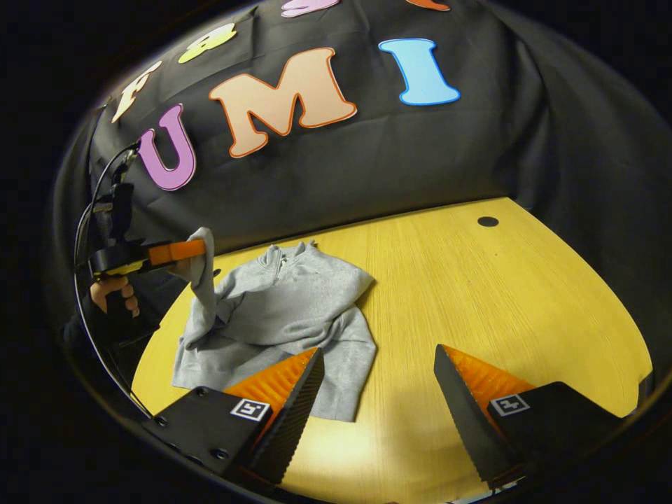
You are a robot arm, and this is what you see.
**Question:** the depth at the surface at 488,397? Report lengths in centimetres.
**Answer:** 6.2 cm

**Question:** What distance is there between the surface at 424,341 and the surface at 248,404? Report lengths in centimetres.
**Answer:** 27.7 cm

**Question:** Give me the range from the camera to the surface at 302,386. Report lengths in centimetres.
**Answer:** 9.7 cm

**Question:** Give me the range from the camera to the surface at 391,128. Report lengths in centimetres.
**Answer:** 49.8 cm

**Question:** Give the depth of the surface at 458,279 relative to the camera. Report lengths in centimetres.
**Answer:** 35.3 cm

